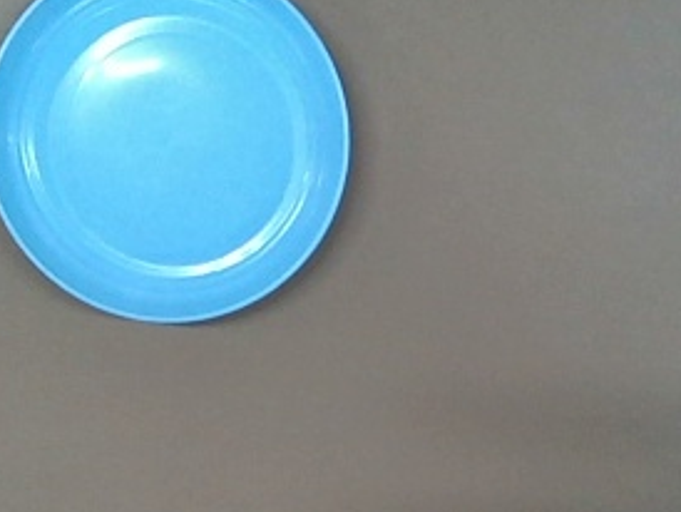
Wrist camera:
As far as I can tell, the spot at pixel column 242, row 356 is 564mm from the camera.
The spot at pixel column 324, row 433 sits 571mm from the camera.
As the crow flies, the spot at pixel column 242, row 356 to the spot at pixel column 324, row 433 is 68mm.
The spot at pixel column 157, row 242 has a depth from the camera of 547mm.
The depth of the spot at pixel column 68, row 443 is 564mm.
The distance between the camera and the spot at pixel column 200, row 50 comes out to 537mm.
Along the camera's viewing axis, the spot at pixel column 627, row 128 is 560mm out.
